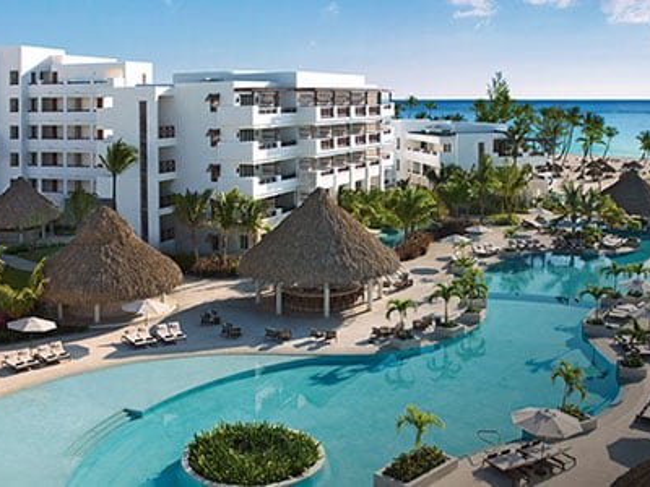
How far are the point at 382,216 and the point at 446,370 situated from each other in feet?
67.5

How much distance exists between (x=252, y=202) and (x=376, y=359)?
14480 mm

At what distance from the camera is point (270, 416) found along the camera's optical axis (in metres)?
24.6

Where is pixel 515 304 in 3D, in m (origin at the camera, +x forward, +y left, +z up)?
(38.29, -8.64, -2.76)

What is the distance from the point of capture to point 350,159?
5858 cm

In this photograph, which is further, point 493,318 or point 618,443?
point 493,318

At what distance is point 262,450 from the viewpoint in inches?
833

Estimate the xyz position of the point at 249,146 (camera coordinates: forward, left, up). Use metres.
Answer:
(46.12, 4.18, 5.34)

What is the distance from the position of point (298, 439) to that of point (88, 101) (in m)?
39.3

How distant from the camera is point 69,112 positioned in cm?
5483

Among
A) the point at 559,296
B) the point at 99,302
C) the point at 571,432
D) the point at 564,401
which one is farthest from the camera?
the point at 559,296

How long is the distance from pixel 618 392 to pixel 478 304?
1018 cm

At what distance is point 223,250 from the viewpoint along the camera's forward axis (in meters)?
42.8

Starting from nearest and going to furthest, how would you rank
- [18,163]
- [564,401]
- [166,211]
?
1. [564,401]
2. [166,211]
3. [18,163]

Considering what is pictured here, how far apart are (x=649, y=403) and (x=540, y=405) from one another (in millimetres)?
3141

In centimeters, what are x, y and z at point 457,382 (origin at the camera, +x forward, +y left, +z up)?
(2778, -436, -458)

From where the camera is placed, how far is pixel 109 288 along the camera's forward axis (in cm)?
3174

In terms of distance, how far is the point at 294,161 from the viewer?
52278 mm

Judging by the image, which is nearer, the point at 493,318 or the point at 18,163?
the point at 493,318

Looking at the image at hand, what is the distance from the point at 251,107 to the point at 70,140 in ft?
51.5

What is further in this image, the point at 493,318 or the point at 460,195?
the point at 460,195

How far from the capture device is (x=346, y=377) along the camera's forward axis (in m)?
28.0

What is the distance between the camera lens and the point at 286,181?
5045 cm
